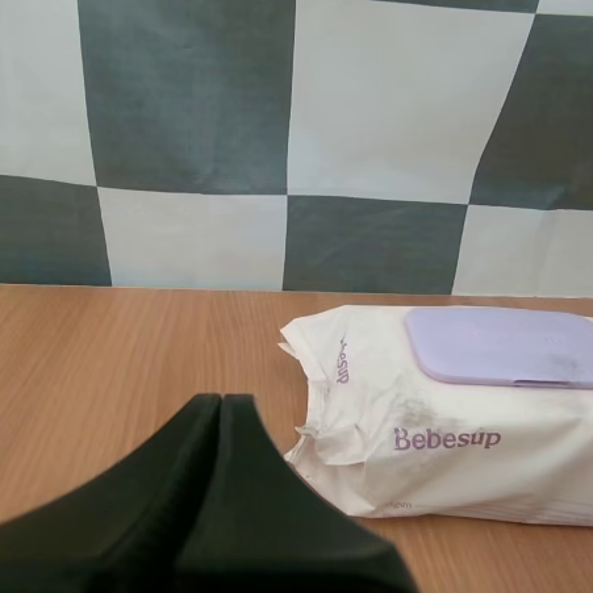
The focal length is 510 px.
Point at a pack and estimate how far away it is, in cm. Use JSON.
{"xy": [493, 425], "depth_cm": 23.4}
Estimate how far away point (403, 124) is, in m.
0.39
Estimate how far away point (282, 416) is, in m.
0.32
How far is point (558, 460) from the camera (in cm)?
23.8
